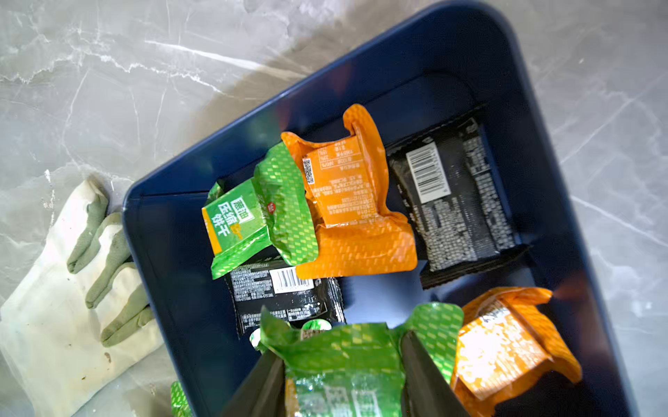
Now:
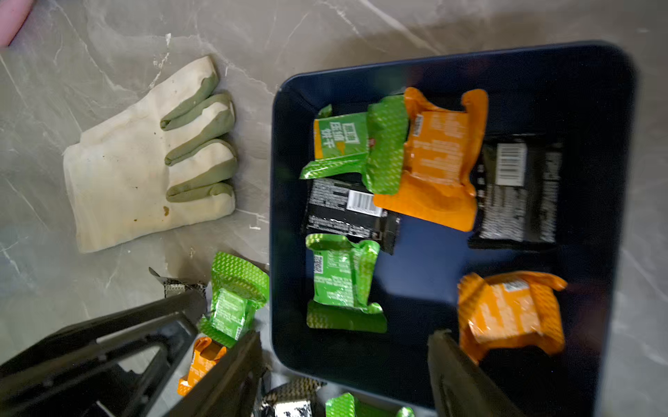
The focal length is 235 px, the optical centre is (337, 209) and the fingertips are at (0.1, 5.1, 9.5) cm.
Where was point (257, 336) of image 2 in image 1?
out of view
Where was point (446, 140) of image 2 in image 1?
[345, 175]
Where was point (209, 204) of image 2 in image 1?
[144, 335]
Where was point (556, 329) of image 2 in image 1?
[564, 352]
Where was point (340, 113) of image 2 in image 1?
[230, 188]
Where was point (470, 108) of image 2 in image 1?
[357, 128]
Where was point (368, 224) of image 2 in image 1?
[305, 302]
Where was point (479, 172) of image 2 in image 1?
[400, 193]
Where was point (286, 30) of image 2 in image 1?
[151, 118]
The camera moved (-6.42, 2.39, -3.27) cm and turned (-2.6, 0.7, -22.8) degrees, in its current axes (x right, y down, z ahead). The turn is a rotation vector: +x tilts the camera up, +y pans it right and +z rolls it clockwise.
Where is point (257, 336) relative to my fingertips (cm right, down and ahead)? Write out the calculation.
Match in image 1: out of view, so can't triangulate
Depth by eye ≈ 8.8 cm
Right of the camera ≈ -3.0 cm
Down from the camera ≈ 4.4 cm
Offset = (right, down, depth) - fingertips = (-3.0, 4.4, 8.8) - (0.1, 5.1, 9.5) = (-3.1, -0.7, -0.7) cm
Between the fingers? maybe
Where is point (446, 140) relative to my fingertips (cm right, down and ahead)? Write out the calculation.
Match in image 1: (345, 175)
Lens distortion: small
Without the rotation = (345, 175) rotated by (2.6, -0.7, 22.8) degrees = (357, 170)
Shift in x = 357 - 446 = -89 px
Pixels from centre = 357 - 337 = 20 px
Depth = (focal length · move right - pixels from centre · move ahead) / shift = (235 · (-6.42) - 20 · (-3.27)) / (-89) = (-1508.7 - (-65.4)) / (-89) = -1443.3 / (-89) = 16.2 cm
Right of the camera ≈ 7.5 cm
Down from the camera ≈ -4.4 cm
Offset = (right, down, depth) - fingertips = (7.5, -4.4, 16.2) - (0.1, 5.1, 9.5) = (7.4, -9.5, 6.7) cm
Between the fingers? no
